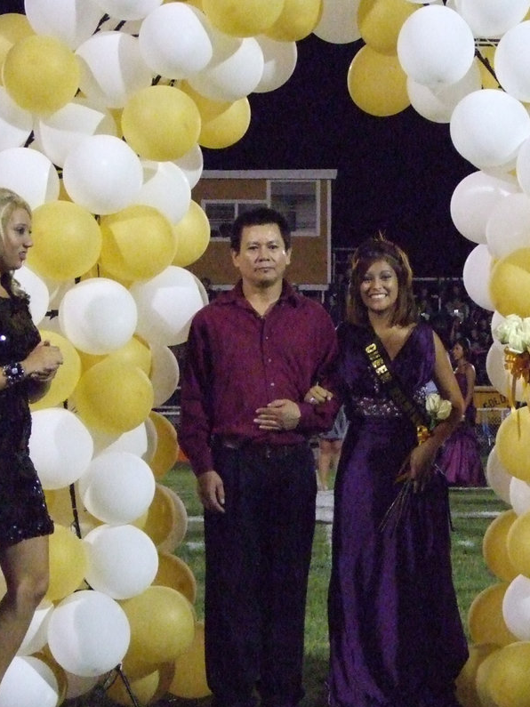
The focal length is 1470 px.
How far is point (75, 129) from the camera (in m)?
5.72
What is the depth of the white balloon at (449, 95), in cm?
607.4
